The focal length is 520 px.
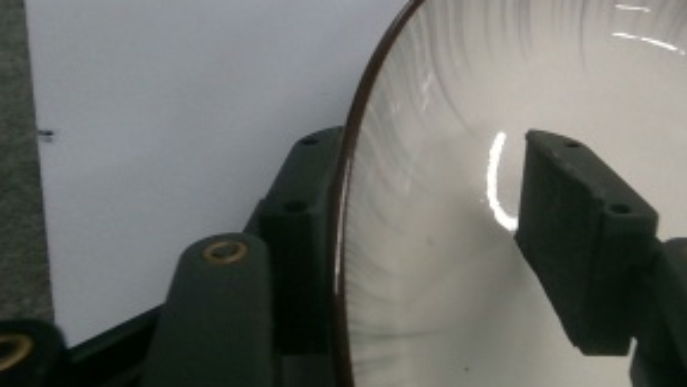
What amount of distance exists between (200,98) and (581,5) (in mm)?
97

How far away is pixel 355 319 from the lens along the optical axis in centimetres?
7.6

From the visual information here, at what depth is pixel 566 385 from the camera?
101 mm

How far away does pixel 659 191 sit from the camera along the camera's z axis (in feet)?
0.41

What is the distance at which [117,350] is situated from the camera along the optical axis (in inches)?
2.57

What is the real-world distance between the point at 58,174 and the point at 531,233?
88mm

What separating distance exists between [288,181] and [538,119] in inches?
2.77

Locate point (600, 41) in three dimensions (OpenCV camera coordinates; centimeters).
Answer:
(6.9, -4.1, 13.2)

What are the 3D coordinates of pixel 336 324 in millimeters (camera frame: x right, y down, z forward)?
(-1, 15, 62)

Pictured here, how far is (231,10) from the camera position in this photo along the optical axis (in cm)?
12.1

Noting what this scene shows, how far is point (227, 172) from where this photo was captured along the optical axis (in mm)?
108

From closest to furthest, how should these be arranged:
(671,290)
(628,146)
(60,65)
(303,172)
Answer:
(671,290)
(303,172)
(60,65)
(628,146)

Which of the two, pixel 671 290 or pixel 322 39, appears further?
pixel 322 39

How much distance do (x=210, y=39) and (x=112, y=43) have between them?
19mm

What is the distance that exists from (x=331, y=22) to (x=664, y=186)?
9.6cm

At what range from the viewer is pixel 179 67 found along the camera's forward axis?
0.11 meters

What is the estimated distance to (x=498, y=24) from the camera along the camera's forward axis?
0.12 metres

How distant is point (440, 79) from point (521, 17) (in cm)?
3.2

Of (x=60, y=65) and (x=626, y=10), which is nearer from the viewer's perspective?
(x=60, y=65)

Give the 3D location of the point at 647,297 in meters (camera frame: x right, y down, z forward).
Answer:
(0.042, 0.014, 0.067)

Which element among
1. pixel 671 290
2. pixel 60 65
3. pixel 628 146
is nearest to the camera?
pixel 671 290

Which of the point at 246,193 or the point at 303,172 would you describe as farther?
the point at 246,193

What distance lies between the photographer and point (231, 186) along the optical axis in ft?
0.35
